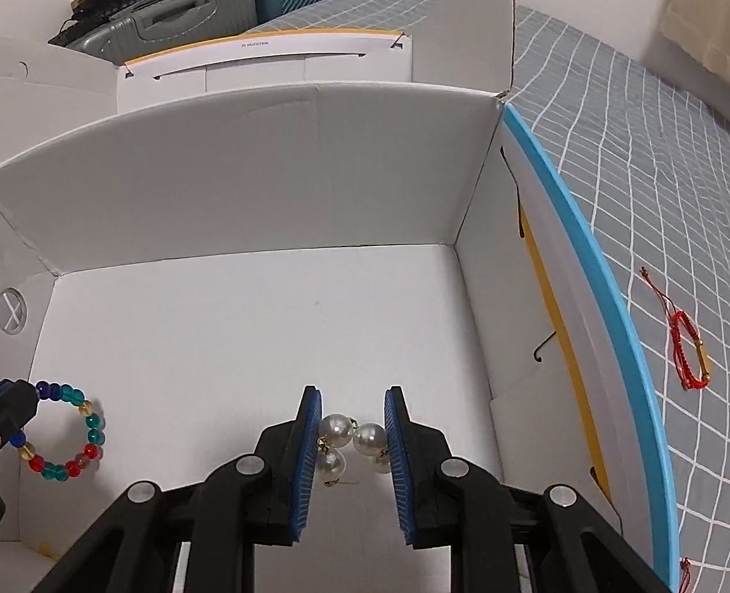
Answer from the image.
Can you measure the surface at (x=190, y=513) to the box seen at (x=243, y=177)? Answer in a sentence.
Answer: The Euclidean distance from the surface at (x=190, y=513) to the box seen at (x=243, y=177) measures 16.8cm.
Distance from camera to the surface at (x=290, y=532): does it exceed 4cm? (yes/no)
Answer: Yes.
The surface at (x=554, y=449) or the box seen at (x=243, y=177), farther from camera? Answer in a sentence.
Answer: Of the pair the surface at (x=554, y=449) and the box seen at (x=243, y=177), the one farther out is the box seen at (x=243, y=177).
